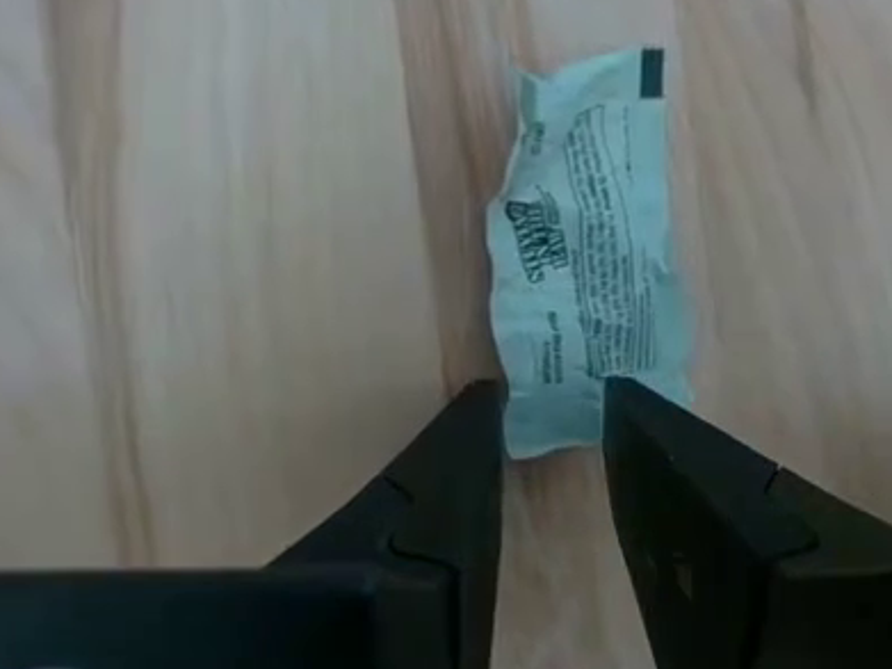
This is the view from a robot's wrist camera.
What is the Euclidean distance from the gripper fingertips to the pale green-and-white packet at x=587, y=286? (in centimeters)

1.8 centimetres

